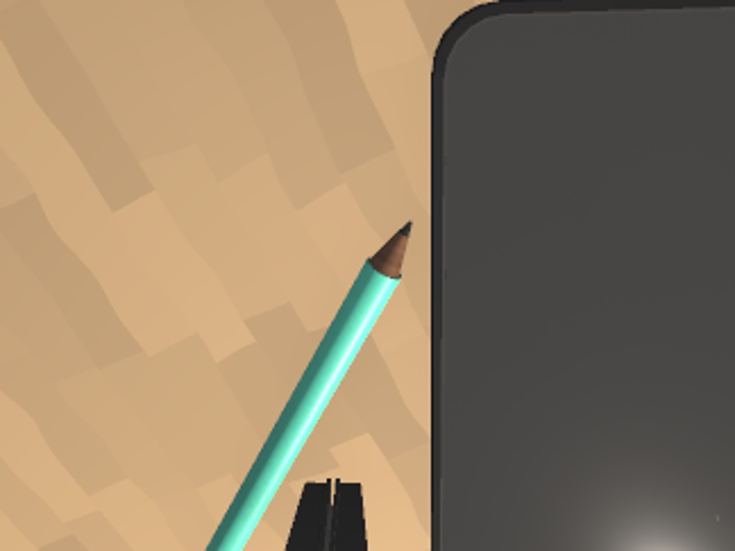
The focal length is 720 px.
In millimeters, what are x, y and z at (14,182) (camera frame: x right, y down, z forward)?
(-62, -16, 129)

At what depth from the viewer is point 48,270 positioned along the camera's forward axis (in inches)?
5.37

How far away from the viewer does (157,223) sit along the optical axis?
0.132 metres

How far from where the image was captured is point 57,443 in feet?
0.500

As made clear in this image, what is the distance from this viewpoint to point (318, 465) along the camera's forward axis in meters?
0.154

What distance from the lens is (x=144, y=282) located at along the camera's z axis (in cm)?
13.7

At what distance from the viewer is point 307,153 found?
127mm

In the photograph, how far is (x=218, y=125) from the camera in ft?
0.410

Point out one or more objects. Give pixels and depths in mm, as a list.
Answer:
- pen (300, 416): 140 mm
- phone (638, 316): 129 mm

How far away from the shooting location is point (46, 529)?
0.162 m

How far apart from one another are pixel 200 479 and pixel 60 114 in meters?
0.079

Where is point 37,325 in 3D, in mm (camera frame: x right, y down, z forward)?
(-64, 10, 141)
